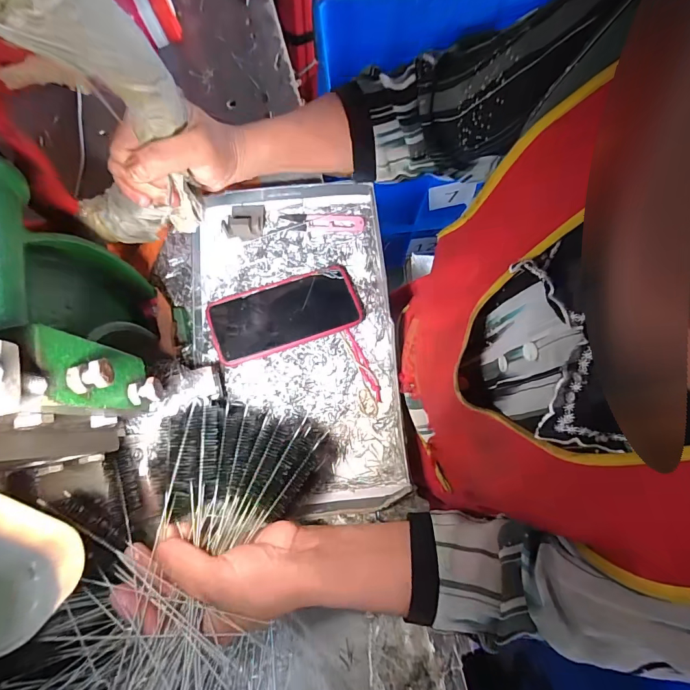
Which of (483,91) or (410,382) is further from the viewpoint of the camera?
(410,382)

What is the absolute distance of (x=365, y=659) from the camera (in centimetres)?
38.2

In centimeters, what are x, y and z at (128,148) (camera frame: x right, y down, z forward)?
(-15.5, -14.0, 28.1)

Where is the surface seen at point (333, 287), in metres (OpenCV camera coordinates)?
(-0.013, -0.065, 0.447)

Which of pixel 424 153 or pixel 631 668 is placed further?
pixel 424 153

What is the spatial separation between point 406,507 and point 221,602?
0.683 feet

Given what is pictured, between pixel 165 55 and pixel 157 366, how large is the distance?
0.430 m

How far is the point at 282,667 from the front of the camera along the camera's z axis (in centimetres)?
38.6

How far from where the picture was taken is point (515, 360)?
27.7cm

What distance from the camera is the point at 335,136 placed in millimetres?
352

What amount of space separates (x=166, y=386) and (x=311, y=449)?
14.9 centimetres

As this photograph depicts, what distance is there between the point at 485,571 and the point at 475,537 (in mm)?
28

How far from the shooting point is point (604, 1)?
20.0 centimetres

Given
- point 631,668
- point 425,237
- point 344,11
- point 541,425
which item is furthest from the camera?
point 425,237

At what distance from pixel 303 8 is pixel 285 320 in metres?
0.952

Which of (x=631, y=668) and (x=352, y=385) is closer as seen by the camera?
(x=631, y=668)

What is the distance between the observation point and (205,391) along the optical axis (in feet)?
1.207

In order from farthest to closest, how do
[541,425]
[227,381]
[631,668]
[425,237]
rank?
[425,237], [227,381], [631,668], [541,425]

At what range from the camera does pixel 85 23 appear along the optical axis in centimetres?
19.7

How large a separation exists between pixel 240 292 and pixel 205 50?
354 millimetres

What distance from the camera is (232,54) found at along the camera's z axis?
52.9cm

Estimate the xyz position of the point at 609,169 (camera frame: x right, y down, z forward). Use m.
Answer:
(0.131, -0.087, 0.194)

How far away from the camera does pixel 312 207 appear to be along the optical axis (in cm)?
48.5
